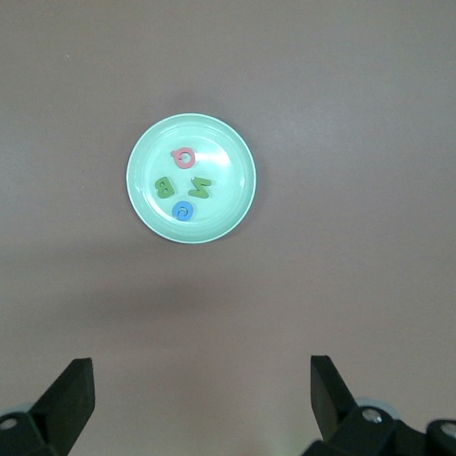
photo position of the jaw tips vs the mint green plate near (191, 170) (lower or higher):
lower
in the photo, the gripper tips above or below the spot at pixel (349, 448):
above
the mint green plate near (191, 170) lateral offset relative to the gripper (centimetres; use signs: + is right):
-4.0
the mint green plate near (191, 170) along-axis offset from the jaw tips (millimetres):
434
